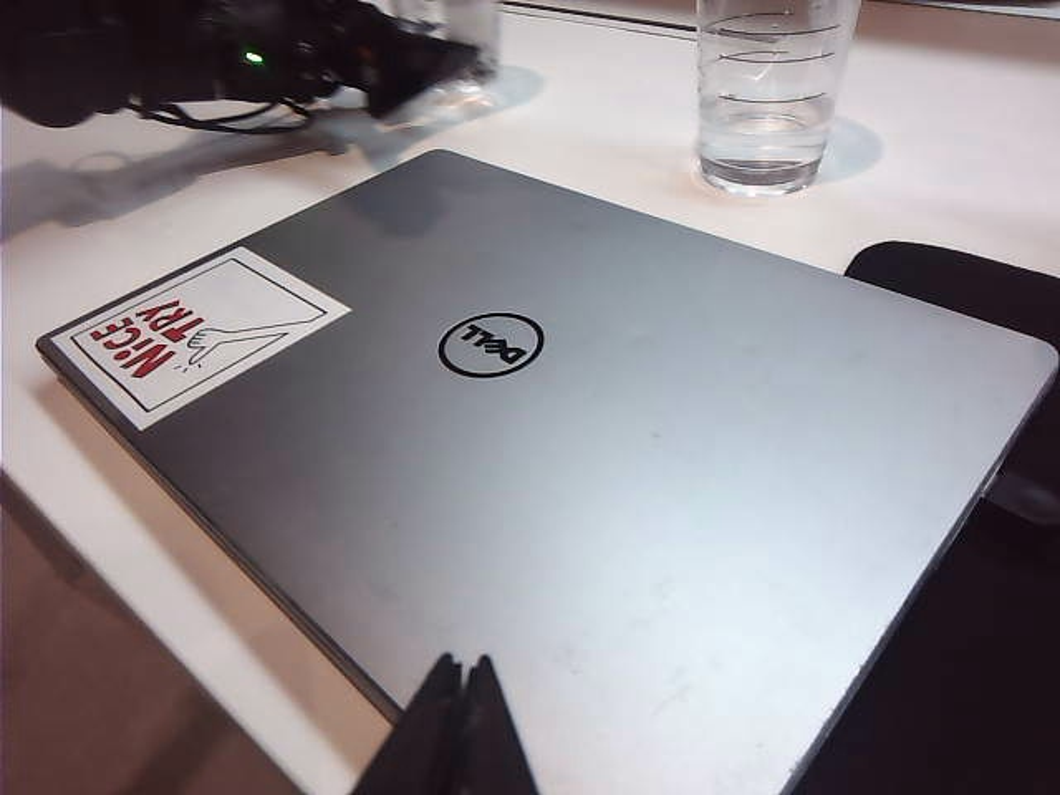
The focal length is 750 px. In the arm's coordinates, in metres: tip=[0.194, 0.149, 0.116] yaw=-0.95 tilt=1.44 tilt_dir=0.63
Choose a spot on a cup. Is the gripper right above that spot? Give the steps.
Cup: at (770, 53)
Where the gripper would land: below the picture
Offset right in the picture ≈ 0.110 m
Offset up in the picture ≈ 0.324 m
Picture right, in the arm's axes = (cos(yaw), sin(yaw)) = (cos(-0.95), sin(-0.95)) = (0.582, -0.813)
Picture up, in the arm's axes = (-sin(yaw), cos(yaw)) = (0.813, 0.582)
Move = offset right × picture right + offset up × picture up = 0.110 × (0.582, -0.813) + 0.324 × (0.813, 0.582) = (0.327, 0.099) m
Goal = tip + move = (0.194, 0.149) + (0.327, 0.099) = (0.521, 0.248) m
Length of the move = √(0.327² + 0.099²) = 0.342 m
Lined up (within 0.02 m)? 0.342 ≥ 0.02, so no
